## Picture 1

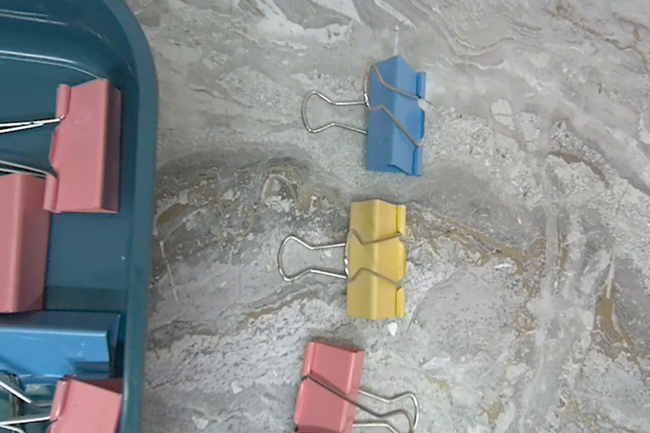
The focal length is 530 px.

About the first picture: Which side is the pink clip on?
left
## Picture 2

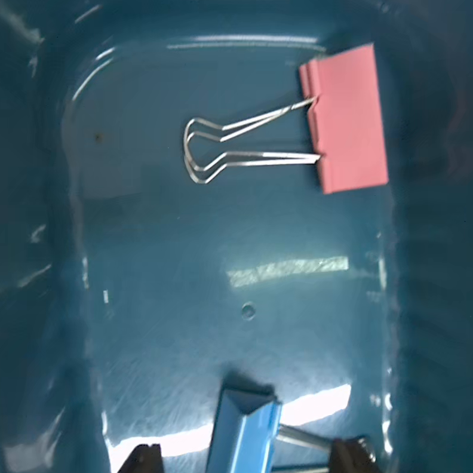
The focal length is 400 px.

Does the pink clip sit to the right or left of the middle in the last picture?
right
